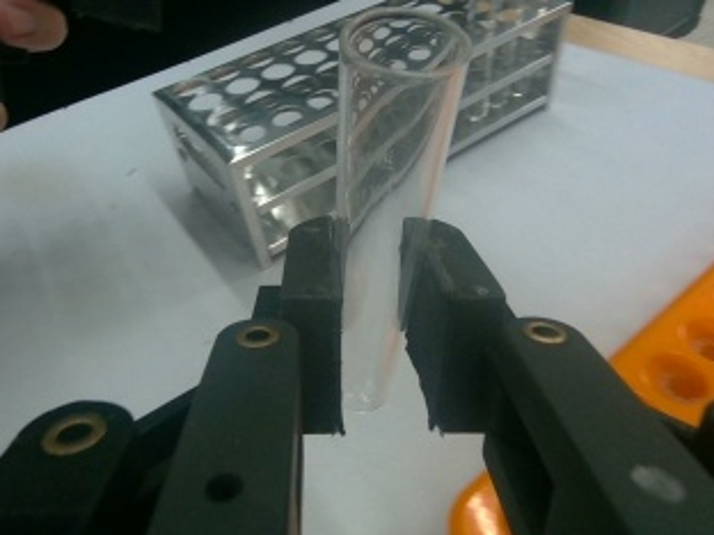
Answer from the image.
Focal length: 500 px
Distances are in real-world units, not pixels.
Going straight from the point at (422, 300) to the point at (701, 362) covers 0.13 m.
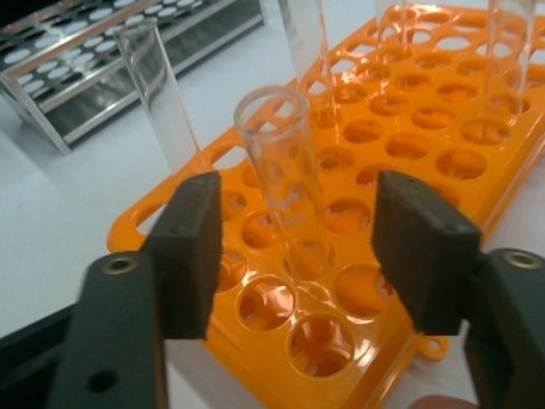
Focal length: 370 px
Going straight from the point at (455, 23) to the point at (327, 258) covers 0.18 m.
